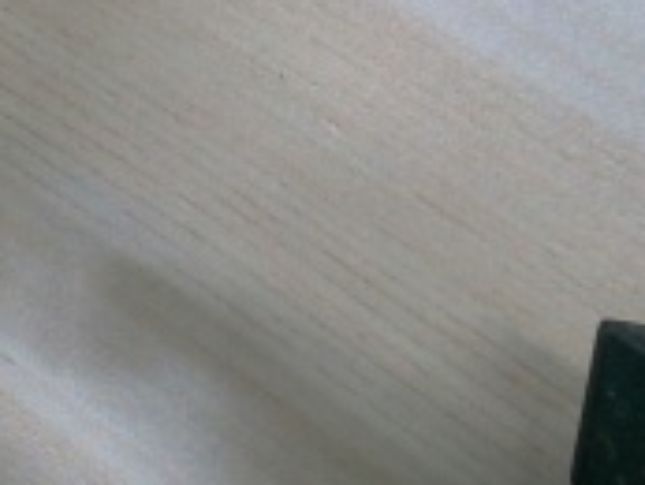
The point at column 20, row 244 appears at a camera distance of 13 centimeters.
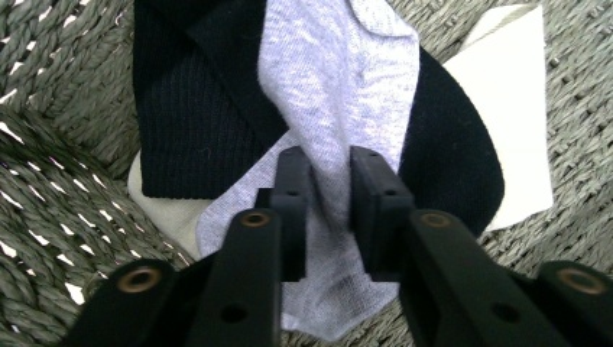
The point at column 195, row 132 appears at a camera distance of 12 centimeters.
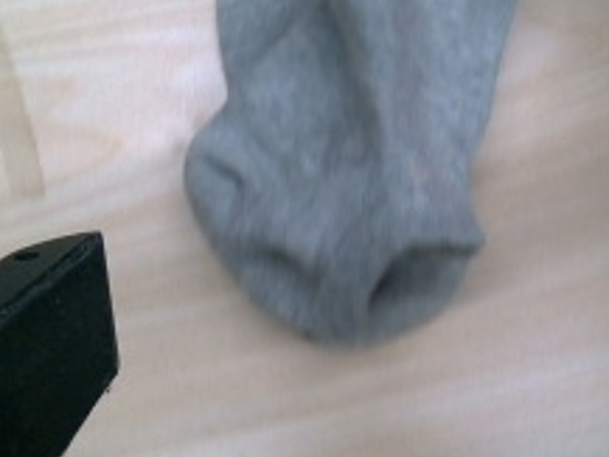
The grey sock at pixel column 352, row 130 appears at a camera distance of 17 centimeters.
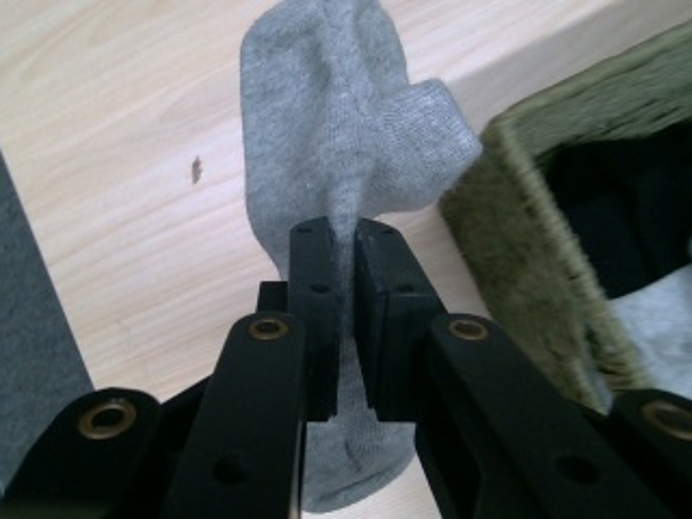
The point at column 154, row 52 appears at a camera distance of 29 centimeters.
